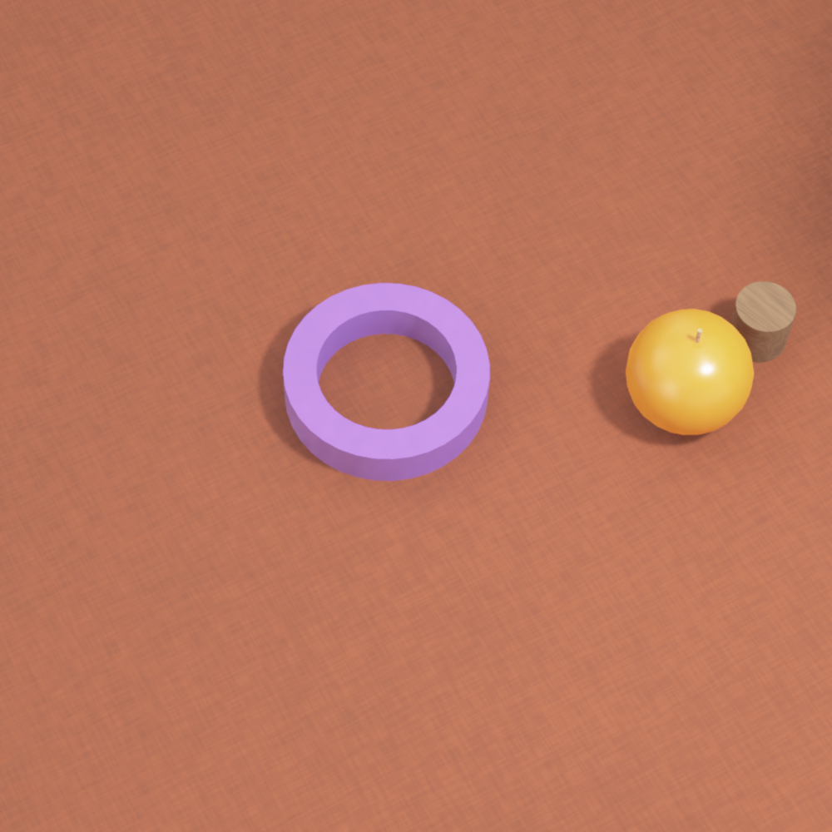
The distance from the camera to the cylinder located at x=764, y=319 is 45.8 inches.
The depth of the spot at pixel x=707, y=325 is 44.3 inches.
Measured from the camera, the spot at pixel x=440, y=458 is 44.9 inches away.
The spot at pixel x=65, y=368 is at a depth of 46.3 inches.
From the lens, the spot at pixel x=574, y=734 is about 42.2 inches away.
